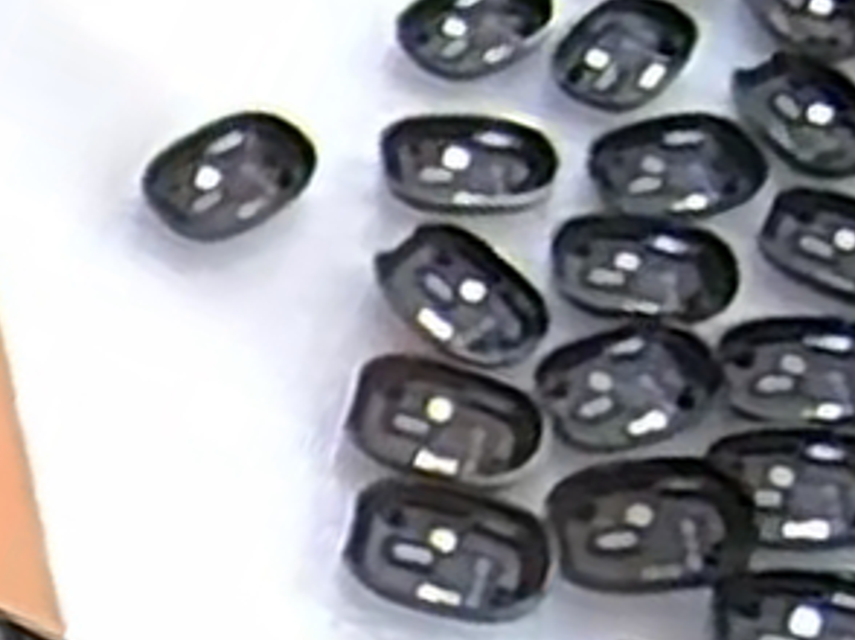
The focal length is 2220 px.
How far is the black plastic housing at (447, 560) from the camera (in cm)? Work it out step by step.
Opposite edges: (349, 525), (550, 580)
Real span ≈ 2.8 cm
Span in the image = √((550 - 349)² + (580 - 525)²) = 208 px
Distance = focal length × real span / span in the image = 2220 × 2.8 / 208 = 29.9 cm
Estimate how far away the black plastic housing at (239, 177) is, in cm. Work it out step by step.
Opposite edges: (153, 215), (309, 137)
Real span ≈ 2.7 cm
Span in the image = √((309 - 153)² + (215 - 137)²) = 174 px
Distance = focal length × real span / span in the image = 2220 × 2.7 / 174 = 34.4 cm
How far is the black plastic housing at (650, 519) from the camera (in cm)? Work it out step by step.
Opposite edges: (549, 534), (752, 515)
Real span ≈ 2.8 cm
Span in the image = √((752 - 549)² + (534 - 515)²) = 204 px
Distance = focal length × real span / span in the image = 2220 × 2.8 / 204 = 30.5 cm
